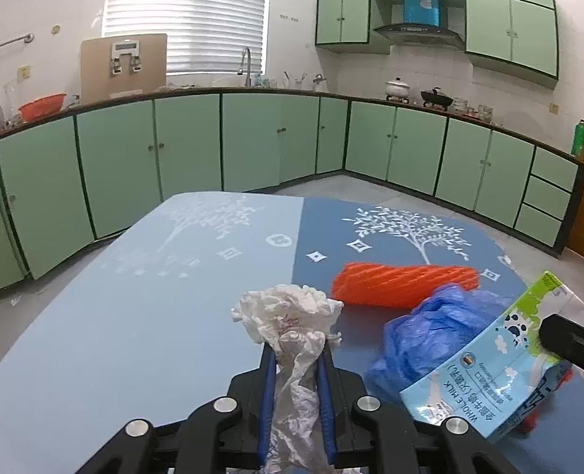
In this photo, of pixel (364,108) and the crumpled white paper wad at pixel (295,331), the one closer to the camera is the crumpled white paper wad at pixel (295,331).
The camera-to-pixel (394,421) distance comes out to 6.0 cm.
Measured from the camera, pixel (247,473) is 7.5 cm away.
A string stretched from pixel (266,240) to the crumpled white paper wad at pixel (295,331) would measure 27.4 cm.
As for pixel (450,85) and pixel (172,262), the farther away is pixel (450,85).
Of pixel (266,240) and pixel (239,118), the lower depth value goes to pixel (266,240).
